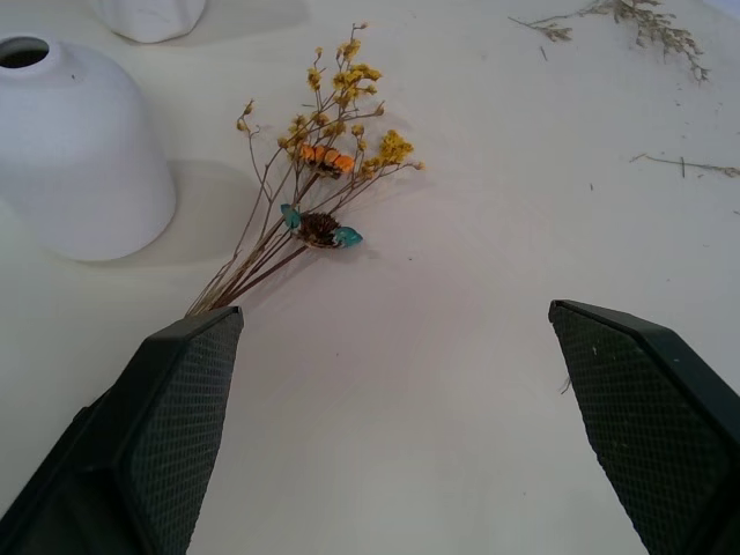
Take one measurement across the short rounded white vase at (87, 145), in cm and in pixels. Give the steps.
True size ≈ 9.5 cm
Edge pixels: (87, 49), (87, 259)
Size in pixels = 259 − 49 = 210 px
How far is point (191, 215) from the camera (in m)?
0.27
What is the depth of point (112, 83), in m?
0.19
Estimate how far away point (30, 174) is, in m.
0.18
